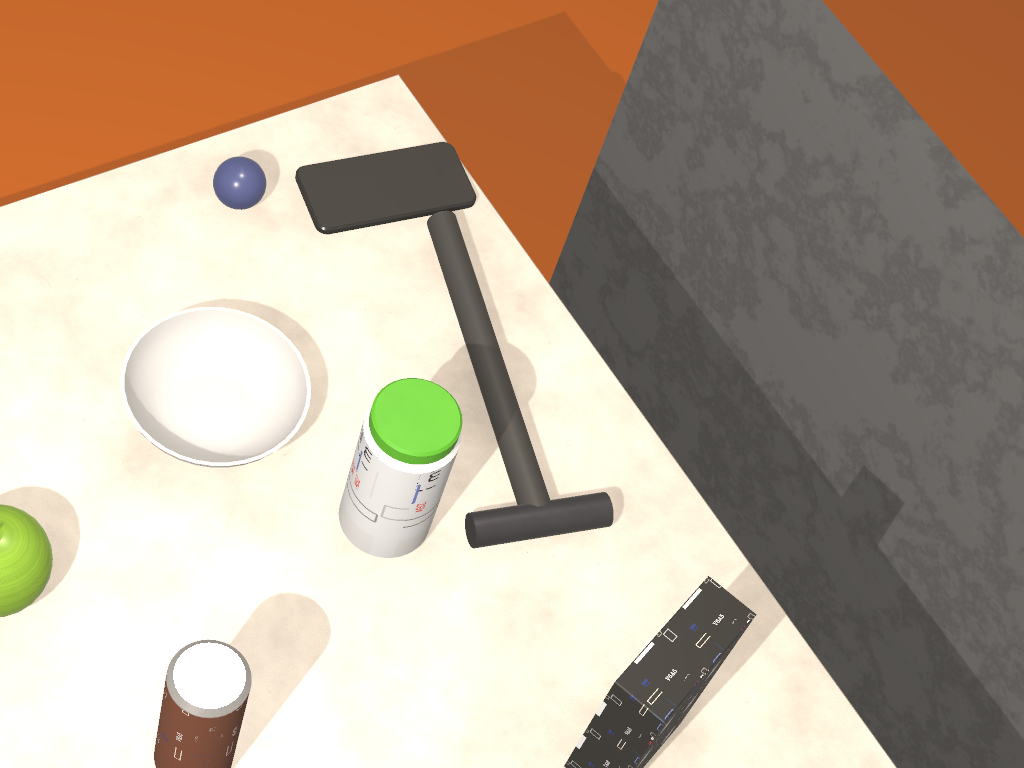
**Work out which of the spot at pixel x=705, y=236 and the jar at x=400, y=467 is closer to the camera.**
jar at x=400, y=467

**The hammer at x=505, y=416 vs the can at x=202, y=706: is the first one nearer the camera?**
no

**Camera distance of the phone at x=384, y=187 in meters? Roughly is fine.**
1.6

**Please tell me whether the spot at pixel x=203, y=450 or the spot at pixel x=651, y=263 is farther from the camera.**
spot at pixel x=651, y=263

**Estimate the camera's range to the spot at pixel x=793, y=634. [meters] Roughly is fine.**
1.5

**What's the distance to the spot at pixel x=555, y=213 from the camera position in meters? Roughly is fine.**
2.5

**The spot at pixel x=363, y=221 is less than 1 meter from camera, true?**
no

